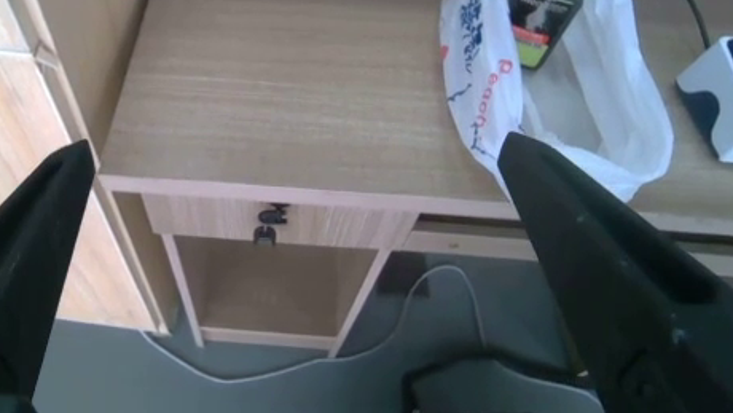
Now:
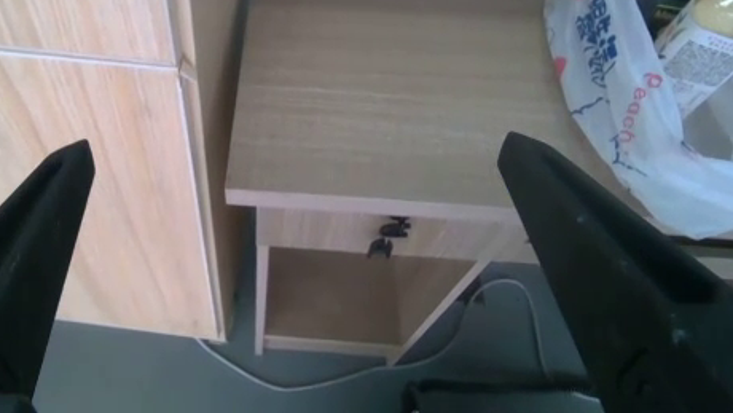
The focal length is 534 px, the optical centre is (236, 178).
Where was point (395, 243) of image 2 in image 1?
[278, 230]
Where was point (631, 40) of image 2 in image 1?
[493, 27]
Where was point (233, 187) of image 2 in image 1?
[107, 173]
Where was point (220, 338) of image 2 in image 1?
[161, 330]
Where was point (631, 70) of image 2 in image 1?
[489, 57]
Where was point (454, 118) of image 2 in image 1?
[336, 105]
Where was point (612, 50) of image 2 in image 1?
[478, 37]
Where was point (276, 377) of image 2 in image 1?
[220, 369]
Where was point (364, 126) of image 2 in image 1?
[244, 113]
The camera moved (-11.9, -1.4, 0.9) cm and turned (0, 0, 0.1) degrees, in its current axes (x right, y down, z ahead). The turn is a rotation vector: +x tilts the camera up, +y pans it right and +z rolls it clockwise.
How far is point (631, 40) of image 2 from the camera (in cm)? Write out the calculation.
In image 1: (493, 27)
Lens distortion: too large to triangulate
Depth ≈ 47.2 cm
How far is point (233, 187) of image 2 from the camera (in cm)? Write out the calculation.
In image 1: (107, 173)
Lens distortion: small
With the camera's turn undone = (107, 173) rotated by (0, 0, -0.1) degrees = (107, 173)
Shift in x = 107 − 233 = -126 px
Pixels from centre = 107 − 236 = -129 px
Depth = (focal length × move right − pixels from centre × move ahead) ÷ shift = (534 × (-11.9) − (-129) × 0.9) ÷ (-126) = (-6354.6 − (-116.1)) ÷ (-126) = -6238.5 ÷ (-126) = 49.5 cm
